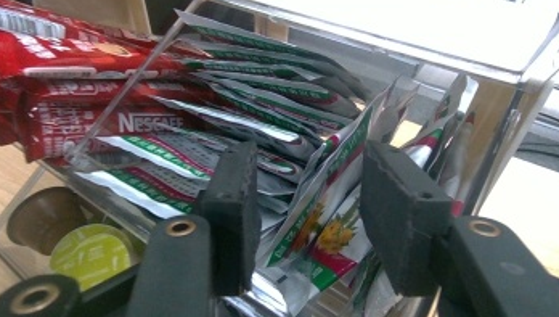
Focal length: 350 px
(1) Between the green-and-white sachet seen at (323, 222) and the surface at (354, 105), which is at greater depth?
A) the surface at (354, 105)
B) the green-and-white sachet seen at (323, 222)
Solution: A
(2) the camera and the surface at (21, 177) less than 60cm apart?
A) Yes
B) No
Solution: A
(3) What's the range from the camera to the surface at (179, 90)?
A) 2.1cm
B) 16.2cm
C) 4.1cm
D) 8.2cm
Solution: B
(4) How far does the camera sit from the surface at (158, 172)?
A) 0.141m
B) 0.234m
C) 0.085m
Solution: A
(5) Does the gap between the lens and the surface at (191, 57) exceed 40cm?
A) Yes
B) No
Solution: B
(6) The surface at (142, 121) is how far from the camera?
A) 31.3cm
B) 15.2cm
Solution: B
